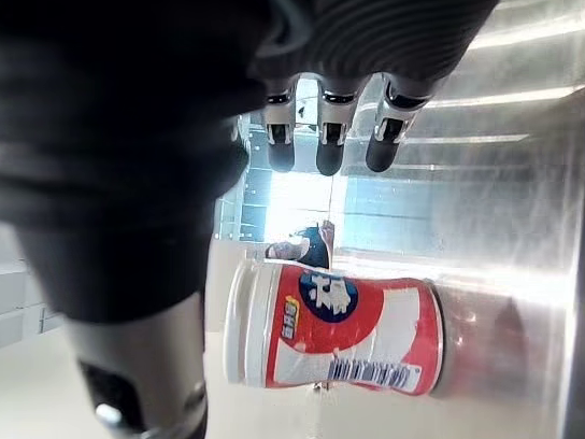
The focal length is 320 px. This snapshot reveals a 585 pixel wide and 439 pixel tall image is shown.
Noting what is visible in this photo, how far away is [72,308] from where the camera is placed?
5.9cm

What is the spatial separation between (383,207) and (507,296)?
14.8cm

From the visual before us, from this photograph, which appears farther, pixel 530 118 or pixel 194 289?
pixel 530 118

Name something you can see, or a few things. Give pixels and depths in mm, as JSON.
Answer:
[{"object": "jar", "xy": [336, 323], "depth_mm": 156}]

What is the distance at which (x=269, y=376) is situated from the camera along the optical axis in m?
0.155

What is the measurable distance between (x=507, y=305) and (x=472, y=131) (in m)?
0.085

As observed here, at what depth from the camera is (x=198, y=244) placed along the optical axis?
65mm

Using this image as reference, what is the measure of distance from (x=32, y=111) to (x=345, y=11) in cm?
6.1

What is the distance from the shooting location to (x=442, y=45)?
0.269 feet

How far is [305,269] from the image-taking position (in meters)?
0.175

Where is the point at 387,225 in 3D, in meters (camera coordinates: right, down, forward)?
(0.077, 0.005, 0.268)

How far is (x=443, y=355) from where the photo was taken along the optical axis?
0.164 m

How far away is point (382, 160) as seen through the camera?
0.170 m

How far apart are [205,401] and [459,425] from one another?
0.469ft

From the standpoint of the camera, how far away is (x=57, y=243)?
52mm

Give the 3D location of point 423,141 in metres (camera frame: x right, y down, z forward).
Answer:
(0.084, -0.050, 0.217)

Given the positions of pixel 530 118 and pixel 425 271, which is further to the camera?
pixel 425 271

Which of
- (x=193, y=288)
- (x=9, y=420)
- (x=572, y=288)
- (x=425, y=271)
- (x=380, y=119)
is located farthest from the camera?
(x=9, y=420)
